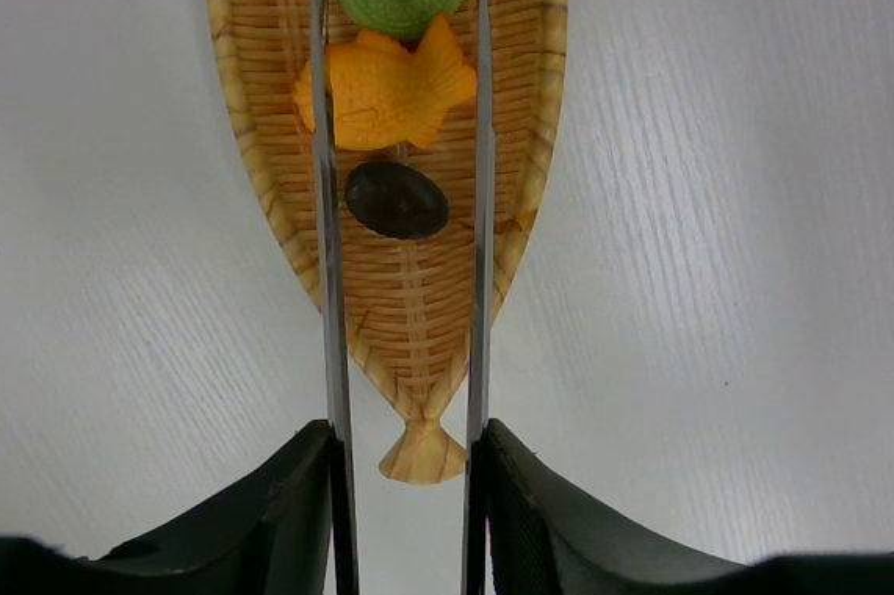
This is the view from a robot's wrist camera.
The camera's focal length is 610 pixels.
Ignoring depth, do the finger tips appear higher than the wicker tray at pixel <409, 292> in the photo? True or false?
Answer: false
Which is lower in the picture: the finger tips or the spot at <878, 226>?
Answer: the finger tips
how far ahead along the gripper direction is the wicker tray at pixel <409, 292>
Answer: about 0.080 metres
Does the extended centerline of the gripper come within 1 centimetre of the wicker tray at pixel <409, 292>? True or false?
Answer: false
